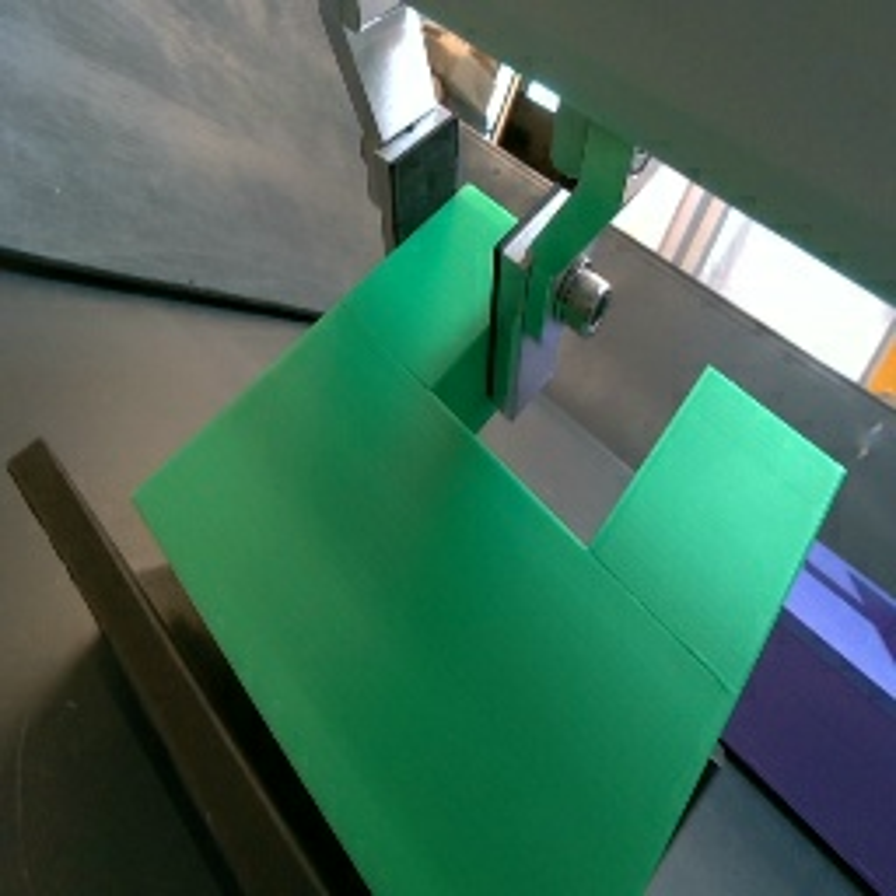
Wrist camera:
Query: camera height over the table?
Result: 100 mm
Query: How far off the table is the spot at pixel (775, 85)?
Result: 120 mm
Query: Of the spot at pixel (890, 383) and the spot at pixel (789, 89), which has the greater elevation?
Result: The spot at pixel (890, 383)
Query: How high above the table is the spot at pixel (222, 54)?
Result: 88 mm
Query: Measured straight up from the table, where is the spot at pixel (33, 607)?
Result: 0 mm
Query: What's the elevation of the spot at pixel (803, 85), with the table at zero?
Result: 121 mm
